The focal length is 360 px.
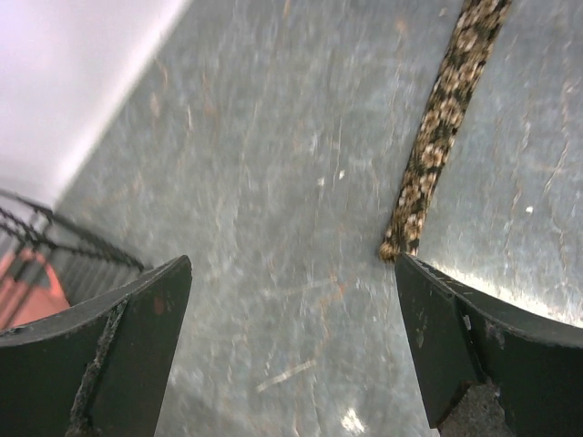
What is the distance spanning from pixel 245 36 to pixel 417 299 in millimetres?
510

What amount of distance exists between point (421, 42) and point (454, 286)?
45.2 cm

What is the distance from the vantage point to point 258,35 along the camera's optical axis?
0.519 m

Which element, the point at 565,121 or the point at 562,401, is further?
the point at 565,121

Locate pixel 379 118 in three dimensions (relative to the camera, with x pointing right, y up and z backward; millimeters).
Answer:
(102, 125, -440)

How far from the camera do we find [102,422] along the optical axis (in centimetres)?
8.2

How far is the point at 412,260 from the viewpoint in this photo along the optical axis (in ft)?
0.439

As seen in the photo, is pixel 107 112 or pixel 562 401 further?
pixel 107 112

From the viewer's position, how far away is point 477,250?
1.218 feet

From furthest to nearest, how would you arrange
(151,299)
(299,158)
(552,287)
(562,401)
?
(299,158) → (552,287) → (151,299) → (562,401)

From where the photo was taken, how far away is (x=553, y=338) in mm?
67

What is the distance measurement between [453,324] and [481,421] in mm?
23

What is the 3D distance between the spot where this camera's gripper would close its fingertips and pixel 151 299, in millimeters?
59

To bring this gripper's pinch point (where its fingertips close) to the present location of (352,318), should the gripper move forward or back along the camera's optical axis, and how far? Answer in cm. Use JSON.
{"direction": "forward", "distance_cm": 22.6}

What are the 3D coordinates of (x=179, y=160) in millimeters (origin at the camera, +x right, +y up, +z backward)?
(-156, 79, -476)

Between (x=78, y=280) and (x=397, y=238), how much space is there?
0.384m

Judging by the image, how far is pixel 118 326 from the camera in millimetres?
89

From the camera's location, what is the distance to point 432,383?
111 millimetres

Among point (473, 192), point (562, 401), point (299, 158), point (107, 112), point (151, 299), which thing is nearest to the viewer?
point (562, 401)

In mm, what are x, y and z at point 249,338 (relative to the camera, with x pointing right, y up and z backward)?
(-52, -129, -389)

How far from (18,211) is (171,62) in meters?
0.293

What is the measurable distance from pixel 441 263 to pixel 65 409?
0.363 m

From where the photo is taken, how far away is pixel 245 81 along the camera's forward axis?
19.53 inches

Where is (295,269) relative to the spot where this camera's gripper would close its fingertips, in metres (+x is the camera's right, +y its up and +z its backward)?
(0.000, -0.037, -0.254)

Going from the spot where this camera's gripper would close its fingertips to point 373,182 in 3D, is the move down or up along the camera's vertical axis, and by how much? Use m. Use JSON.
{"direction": "up", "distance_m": 0.062}

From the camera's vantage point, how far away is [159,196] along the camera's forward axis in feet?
1.525
